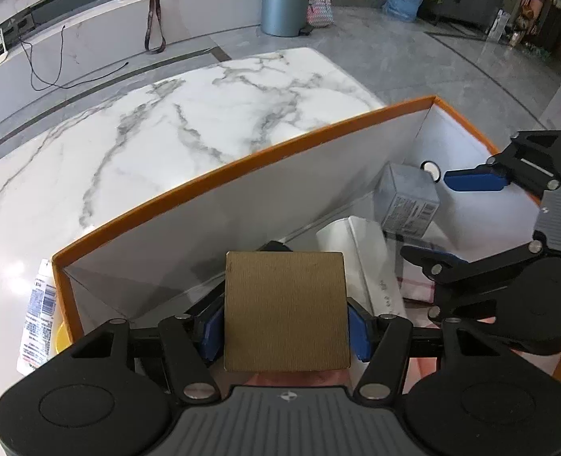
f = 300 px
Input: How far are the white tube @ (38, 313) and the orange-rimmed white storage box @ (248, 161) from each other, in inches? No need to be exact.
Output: Around 8 in
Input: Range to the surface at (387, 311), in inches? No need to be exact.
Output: Around 7 in
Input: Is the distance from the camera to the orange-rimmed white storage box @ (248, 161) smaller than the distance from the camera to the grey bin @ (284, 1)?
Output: Yes
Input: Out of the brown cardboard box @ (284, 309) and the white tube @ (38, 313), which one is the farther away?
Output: The white tube
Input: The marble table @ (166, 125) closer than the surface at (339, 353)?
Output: No
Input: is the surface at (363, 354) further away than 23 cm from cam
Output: No
